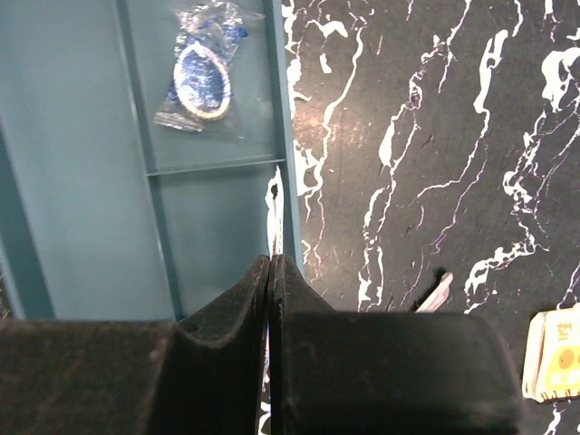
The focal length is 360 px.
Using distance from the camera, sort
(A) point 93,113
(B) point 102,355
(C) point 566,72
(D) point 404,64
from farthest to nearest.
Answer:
(C) point 566,72 > (D) point 404,64 > (A) point 93,113 > (B) point 102,355

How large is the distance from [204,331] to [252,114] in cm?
16.1

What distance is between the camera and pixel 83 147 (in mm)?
196

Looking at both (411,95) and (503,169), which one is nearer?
(411,95)

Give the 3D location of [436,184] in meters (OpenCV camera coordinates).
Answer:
(0.099, -0.025, 0.243)

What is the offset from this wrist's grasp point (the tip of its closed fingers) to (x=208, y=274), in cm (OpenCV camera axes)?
(-4.4, 1.7, 7.8)

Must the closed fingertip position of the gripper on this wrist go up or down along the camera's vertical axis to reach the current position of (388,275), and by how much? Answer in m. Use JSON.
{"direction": "down", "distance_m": 0.022}

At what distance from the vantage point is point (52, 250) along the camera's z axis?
205mm

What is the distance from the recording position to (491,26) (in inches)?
8.80

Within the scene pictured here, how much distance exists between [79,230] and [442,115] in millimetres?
236

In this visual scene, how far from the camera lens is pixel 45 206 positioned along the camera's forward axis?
0.20 metres

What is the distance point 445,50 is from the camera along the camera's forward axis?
0.22 metres

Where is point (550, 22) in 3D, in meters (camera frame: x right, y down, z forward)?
(0.169, -0.129, 0.230)

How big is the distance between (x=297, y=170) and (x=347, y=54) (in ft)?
0.24

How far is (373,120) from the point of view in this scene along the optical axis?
22.4 centimetres

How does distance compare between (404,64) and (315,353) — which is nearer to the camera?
(315,353)

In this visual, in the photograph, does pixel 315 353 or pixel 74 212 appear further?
pixel 74 212

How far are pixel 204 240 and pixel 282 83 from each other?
103 millimetres

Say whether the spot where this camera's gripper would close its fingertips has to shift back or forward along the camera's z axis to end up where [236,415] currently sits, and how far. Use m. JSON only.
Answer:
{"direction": "back", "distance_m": 0.078}

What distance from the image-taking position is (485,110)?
0.24 metres

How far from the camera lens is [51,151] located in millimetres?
193

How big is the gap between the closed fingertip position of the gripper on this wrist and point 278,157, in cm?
8.3

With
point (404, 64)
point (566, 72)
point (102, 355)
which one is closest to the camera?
point (102, 355)

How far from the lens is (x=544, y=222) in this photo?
26.7 centimetres

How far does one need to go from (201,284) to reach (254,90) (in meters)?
0.12

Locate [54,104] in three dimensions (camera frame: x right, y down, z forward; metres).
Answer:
(-0.126, -0.062, 0.188)

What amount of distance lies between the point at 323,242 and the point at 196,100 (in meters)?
0.12
